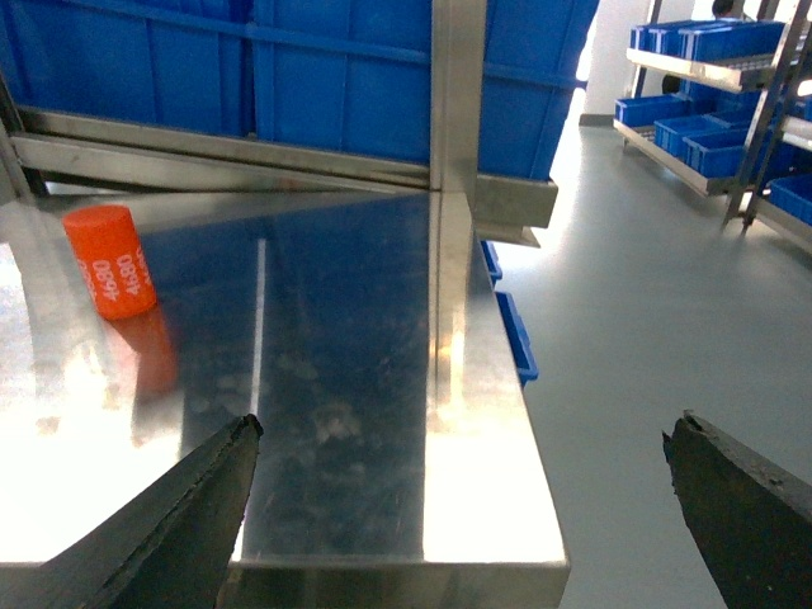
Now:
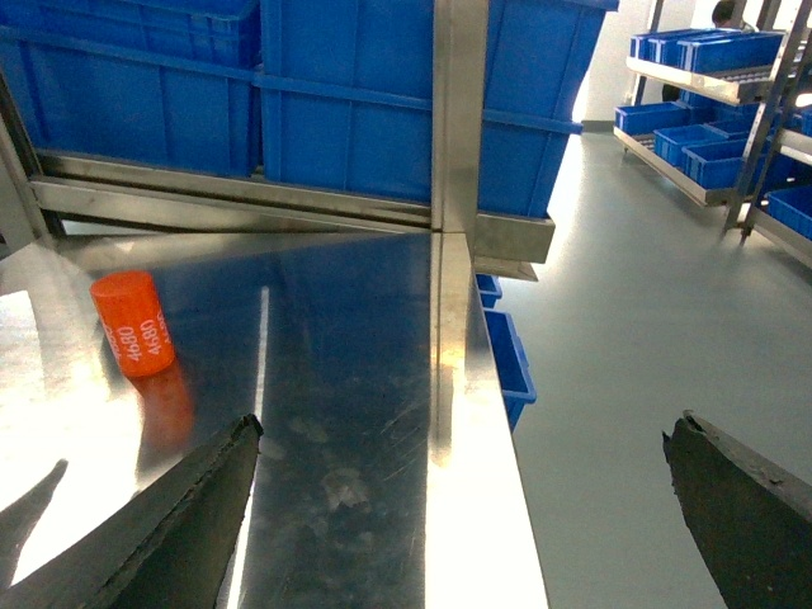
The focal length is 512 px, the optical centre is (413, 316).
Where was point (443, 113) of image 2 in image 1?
[442, 62]
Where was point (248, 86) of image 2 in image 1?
[239, 41]
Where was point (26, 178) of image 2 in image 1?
[6, 133]
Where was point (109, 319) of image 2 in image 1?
[83, 252]
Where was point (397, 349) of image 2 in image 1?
[394, 294]
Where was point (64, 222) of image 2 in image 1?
[47, 184]
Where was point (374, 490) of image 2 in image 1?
[367, 423]
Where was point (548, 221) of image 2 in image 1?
[551, 183]
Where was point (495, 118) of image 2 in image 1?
[496, 72]
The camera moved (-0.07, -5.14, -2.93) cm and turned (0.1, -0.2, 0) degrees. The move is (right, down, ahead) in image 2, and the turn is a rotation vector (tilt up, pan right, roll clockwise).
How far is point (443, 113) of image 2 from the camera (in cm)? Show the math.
In image 1: (442, 62)
Lens distortion: small
With the camera's turn undone = (442, 62) rotated by (-0.1, 0.2, 0) degrees = (444, 63)
Disparity in y = 63 - 113 = -50 px
Pixels from centre = 63 - 316 = -253 px
Depth = (focal length · move down - pixels from centre · move ahead) / disparity = (512 · (-5.14) - (-253) · (-2.93)) / (-50) = (-2631.68 - 741.29) / (-50) = -3372.97 / (-50) = 67.5 cm
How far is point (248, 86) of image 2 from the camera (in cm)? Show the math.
In image 1: (239, 41)
Lens distortion: small
With the camera's turn undone = (239, 41) rotated by (-0.1, 0.2, 0) degrees = (241, 42)
Disparity in y = 42 - 86 = -44 px
Pixels from centre = 42 - 316 = -274 px
Depth = (focal length · move down - pixels from centre · move ahead) / disparity = (512 · (-5.14) - (-274) · (-2.93)) / (-44) = (-2631.68 - 802.82) / (-44) = -3434.5 / (-44) = 78.1 cm
